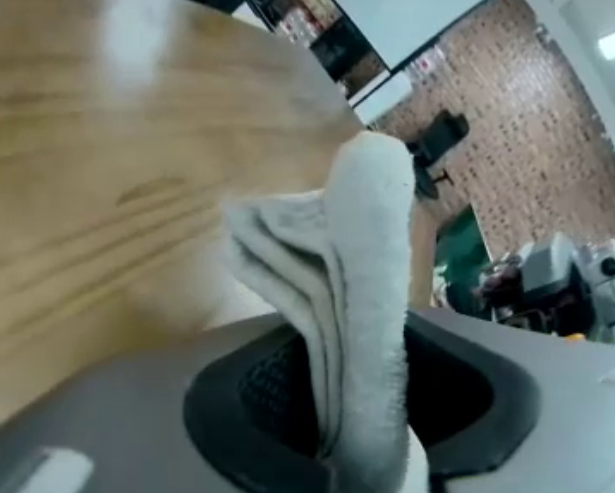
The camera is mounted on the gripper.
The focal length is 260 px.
Tell me which of the point at (x=438, y=119) and the point at (x=176, y=66) is more distant from the lens.
the point at (x=438, y=119)
Where along the depth axis is the point at (x=418, y=169), counting from the camera? Round it.
7 ft
Is it the point at (x=414, y=100) or the point at (x=146, y=76) that's farther from the camera?
the point at (x=414, y=100)
How far does the point at (x=438, y=119) sit from the point at (x=176, y=66)? Round it.
8 ft
Estimate how far from the lens the point at (x=402, y=115) is. Round it.
8 ft
